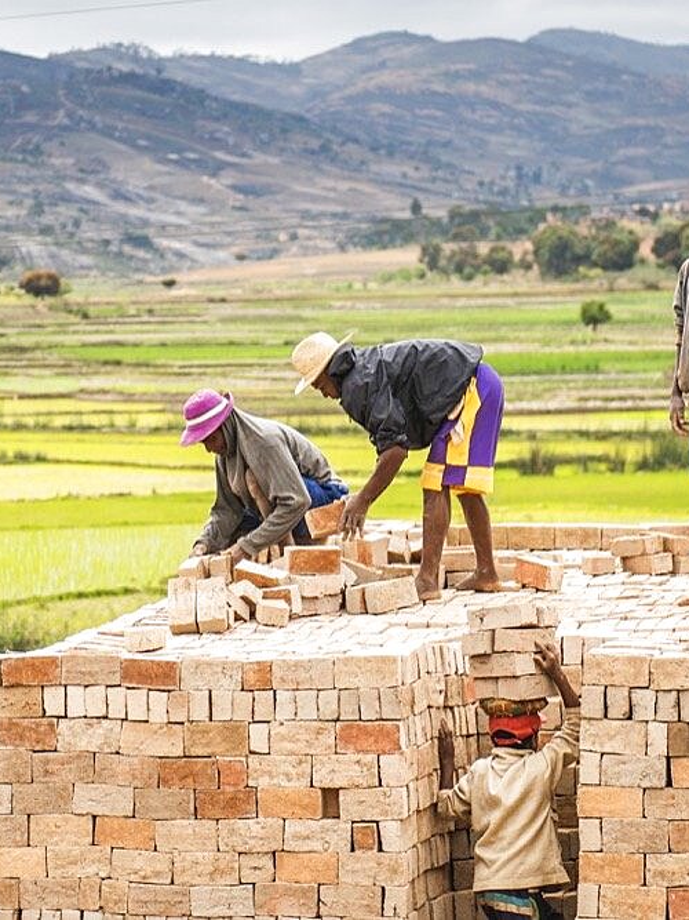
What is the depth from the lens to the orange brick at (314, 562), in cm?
1194.5
